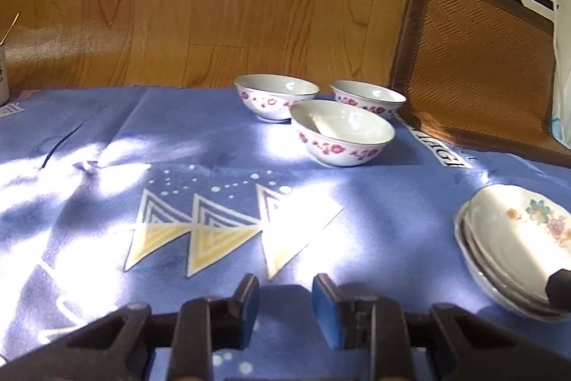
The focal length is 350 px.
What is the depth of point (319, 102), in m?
0.329
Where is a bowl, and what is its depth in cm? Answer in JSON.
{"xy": [343, 123], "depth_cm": 33.1}
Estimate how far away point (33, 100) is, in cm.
35.8
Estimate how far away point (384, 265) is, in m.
0.206
